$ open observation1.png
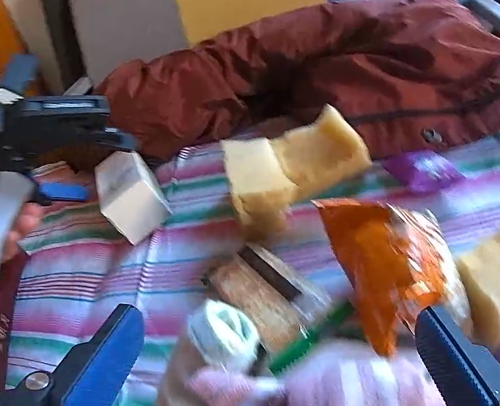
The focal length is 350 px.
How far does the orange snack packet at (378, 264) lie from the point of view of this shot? 182 mm
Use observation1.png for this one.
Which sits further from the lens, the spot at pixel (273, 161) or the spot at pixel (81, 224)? the spot at pixel (81, 224)
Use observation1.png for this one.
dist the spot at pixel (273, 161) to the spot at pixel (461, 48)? 232 mm
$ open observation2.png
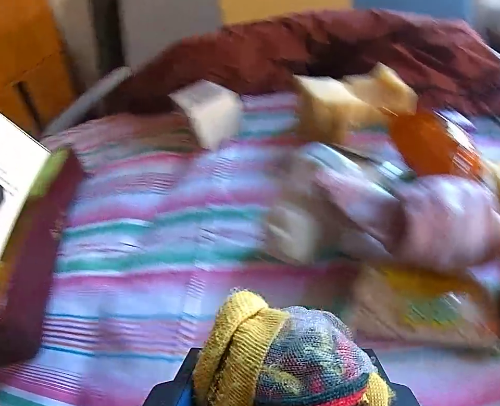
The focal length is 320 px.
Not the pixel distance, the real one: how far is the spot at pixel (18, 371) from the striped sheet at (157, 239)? 173 mm
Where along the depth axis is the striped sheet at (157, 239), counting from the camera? 265 mm
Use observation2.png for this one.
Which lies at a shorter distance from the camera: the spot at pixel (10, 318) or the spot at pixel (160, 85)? the spot at pixel (10, 318)
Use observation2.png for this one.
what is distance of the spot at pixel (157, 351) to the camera 182 mm
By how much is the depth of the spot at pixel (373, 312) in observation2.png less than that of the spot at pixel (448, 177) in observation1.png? 89 mm
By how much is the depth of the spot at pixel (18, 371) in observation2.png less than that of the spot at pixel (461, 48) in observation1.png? 95 mm
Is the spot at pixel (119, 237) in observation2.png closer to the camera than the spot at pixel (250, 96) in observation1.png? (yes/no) yes
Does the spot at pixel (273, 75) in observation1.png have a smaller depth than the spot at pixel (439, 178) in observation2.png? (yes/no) no
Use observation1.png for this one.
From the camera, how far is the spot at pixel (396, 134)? 305 mm
